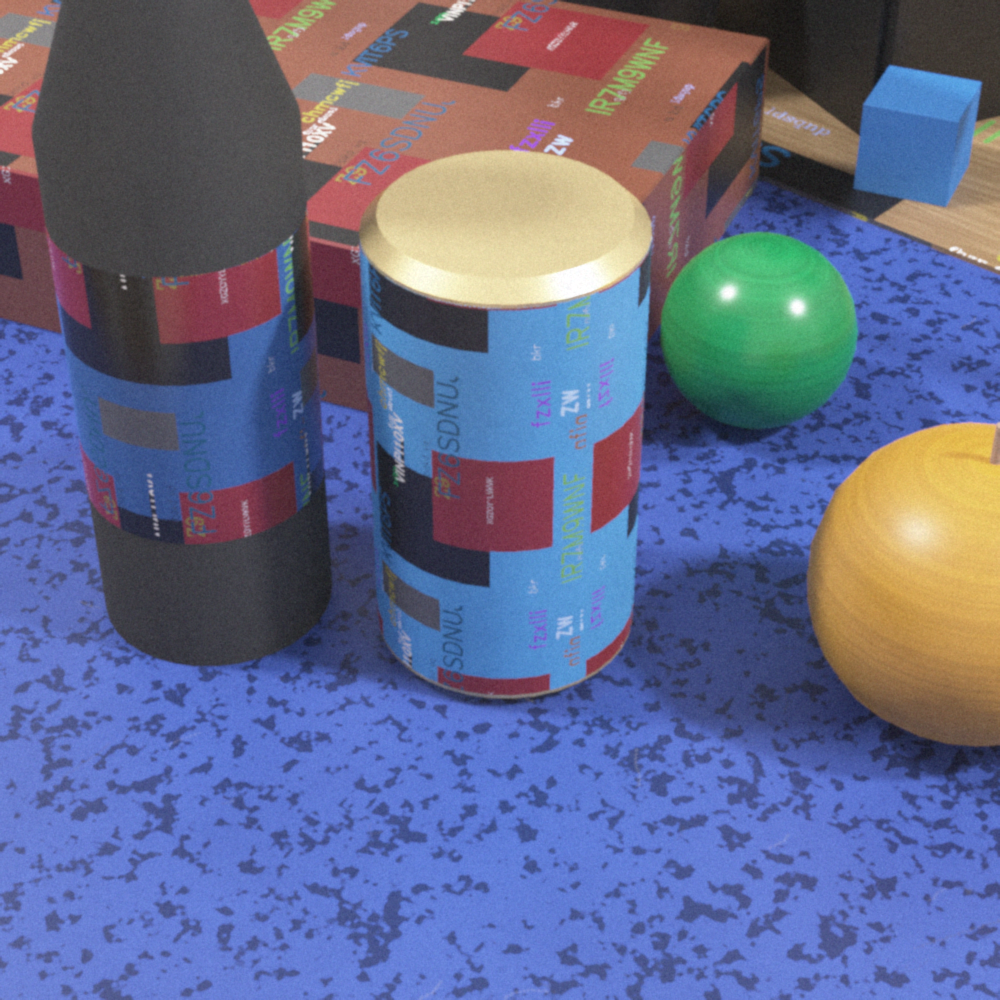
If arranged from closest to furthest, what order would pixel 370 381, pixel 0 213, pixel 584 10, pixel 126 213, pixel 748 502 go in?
pixel 126 213 → pixel 370 381 → pixel 748 502 → pixel 0 213 → pixel 584 10

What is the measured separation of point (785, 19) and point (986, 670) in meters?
0.384

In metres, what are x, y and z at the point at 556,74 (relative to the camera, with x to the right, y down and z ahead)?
(0.018, -0.138, 0.655)

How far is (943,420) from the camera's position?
0.598 meters

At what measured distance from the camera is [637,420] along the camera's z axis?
0.473 metres

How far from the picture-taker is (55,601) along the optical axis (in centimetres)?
53.3

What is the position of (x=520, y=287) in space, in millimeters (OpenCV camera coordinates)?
(4, -45, 429)

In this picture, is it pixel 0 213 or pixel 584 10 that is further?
pixel 584 10

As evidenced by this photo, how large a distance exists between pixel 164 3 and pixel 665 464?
8.72 inches

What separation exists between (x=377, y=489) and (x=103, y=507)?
6.9 cm

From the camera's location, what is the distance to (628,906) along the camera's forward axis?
1.475ft

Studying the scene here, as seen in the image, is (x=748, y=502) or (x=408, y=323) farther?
(x=748, y=502)

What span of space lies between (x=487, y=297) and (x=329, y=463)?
6.44 inches

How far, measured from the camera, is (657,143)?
617mm

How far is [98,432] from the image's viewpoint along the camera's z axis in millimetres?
478

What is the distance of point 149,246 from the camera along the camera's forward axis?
0.438 meters

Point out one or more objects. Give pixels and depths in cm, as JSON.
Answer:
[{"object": "block", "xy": [916, 135], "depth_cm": 68.5}, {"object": "can", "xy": [505, 417], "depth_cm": 44.6}]

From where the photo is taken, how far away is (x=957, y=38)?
72.0cm
